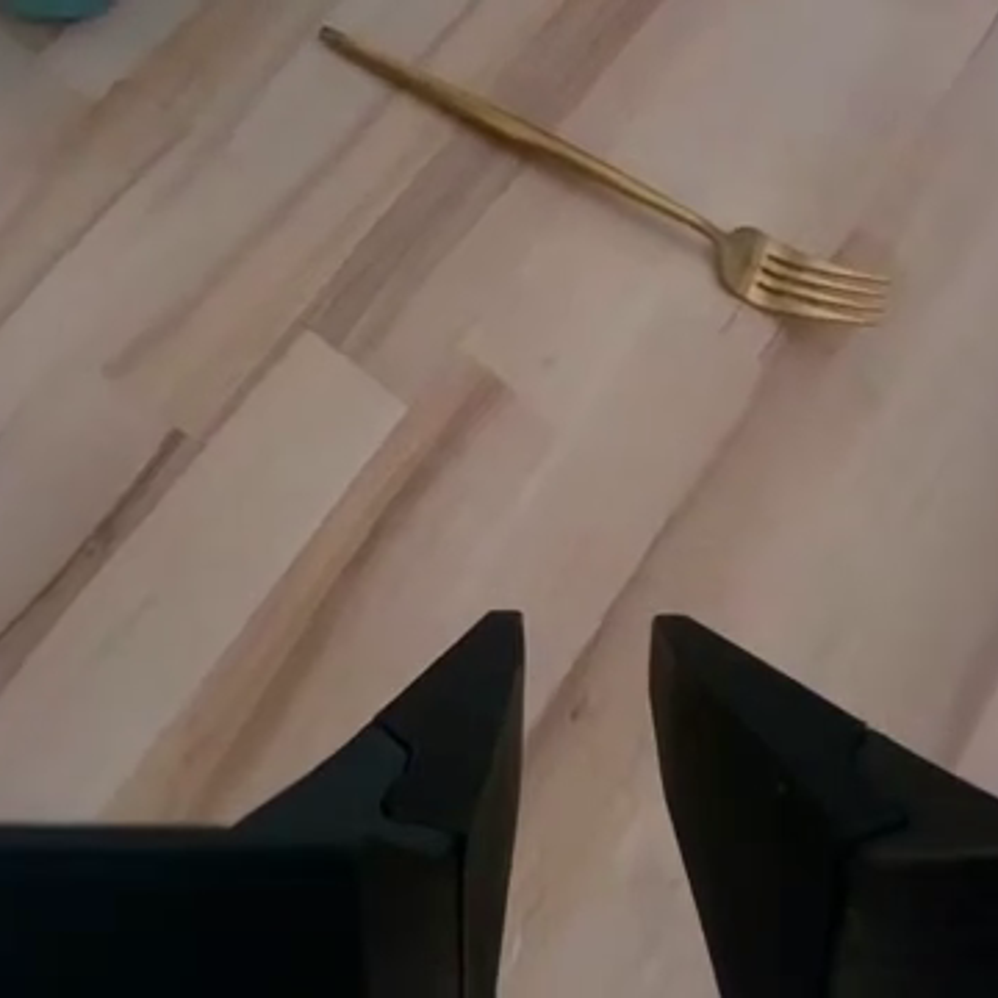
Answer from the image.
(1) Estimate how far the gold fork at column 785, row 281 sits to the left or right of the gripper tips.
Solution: 8.6 cm right.
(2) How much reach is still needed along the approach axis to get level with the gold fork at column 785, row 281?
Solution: 23.7 cm.
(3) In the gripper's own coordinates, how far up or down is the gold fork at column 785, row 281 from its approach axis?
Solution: 2.2 cm up.
